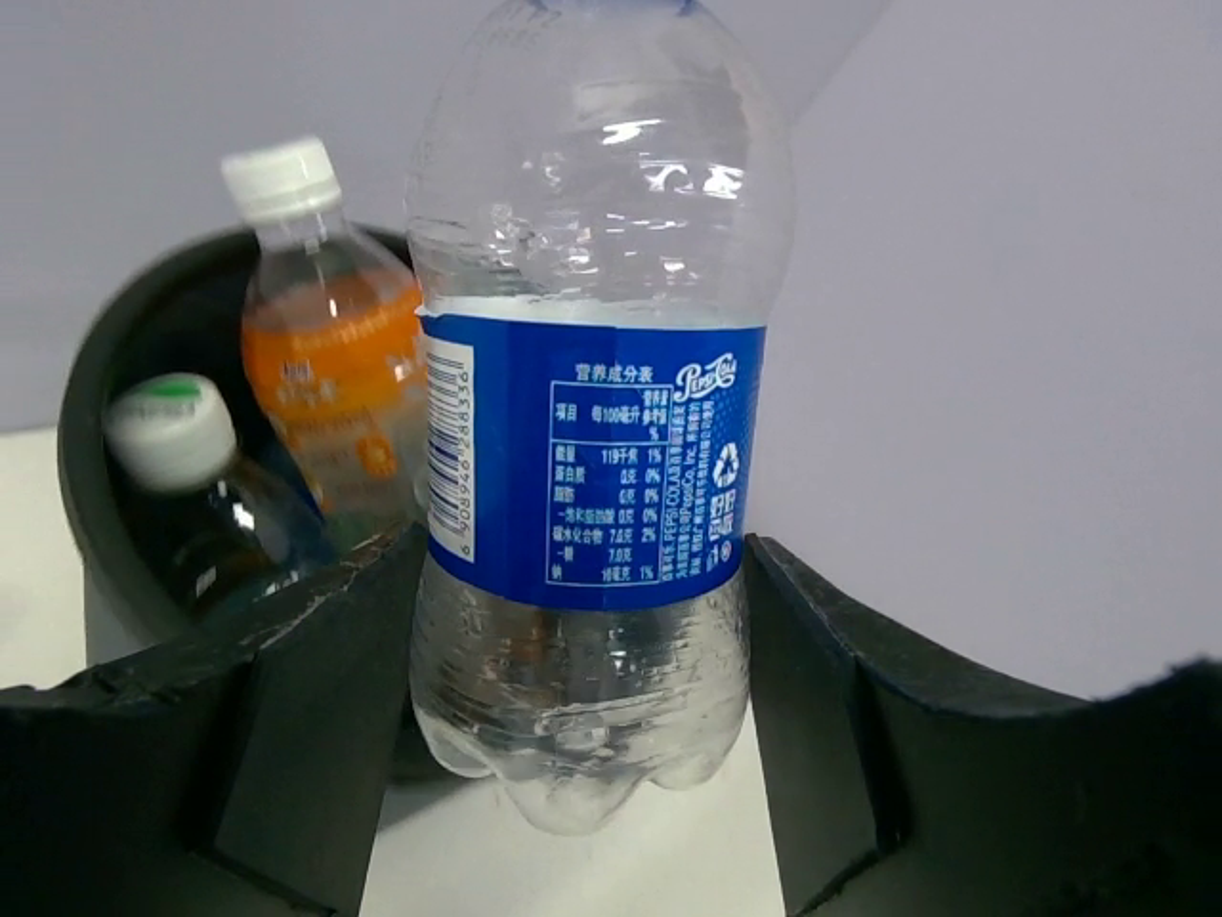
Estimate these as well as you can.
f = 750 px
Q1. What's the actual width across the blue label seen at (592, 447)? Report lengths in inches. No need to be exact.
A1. 2in.

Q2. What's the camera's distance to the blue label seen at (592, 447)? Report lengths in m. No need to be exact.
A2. 0.11m.

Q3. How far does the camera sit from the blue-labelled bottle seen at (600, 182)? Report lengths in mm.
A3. 113mm.

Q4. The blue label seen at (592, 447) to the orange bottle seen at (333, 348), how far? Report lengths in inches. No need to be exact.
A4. 5in.

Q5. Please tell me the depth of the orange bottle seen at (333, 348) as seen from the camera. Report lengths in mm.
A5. 218mm.

